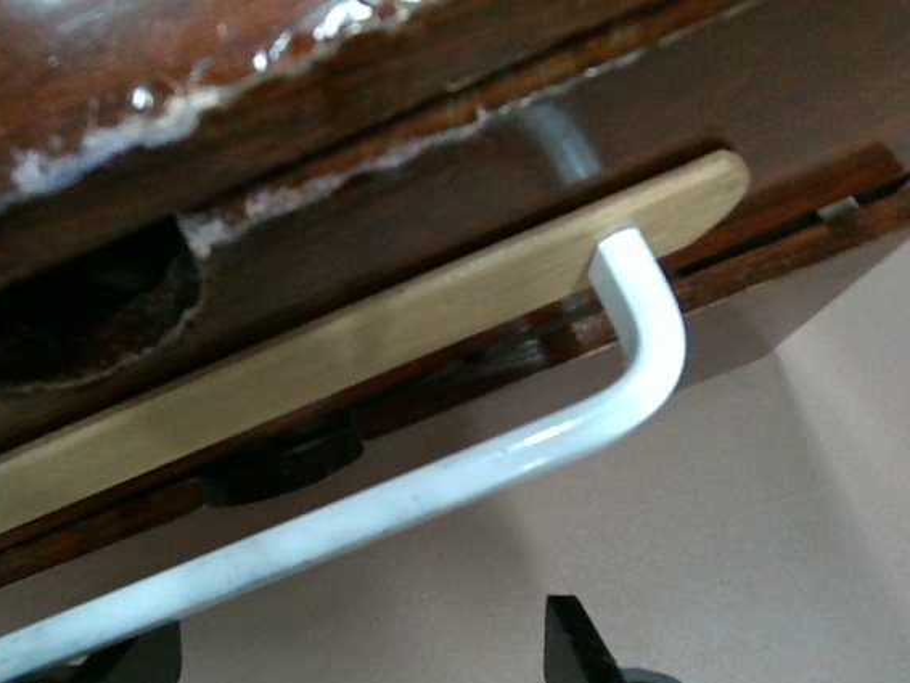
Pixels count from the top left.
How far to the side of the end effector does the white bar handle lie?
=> 47 mm right
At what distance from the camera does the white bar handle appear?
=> Approximately 100 mm
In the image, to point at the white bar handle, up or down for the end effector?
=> Up
